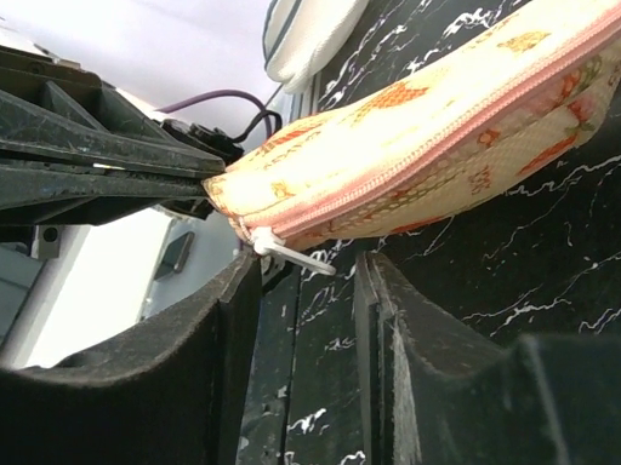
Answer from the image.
Say whether the zip at pixel column 604, row 30 is less than 50 mm from the pincer tips. (Y/N)
Answer:
N.
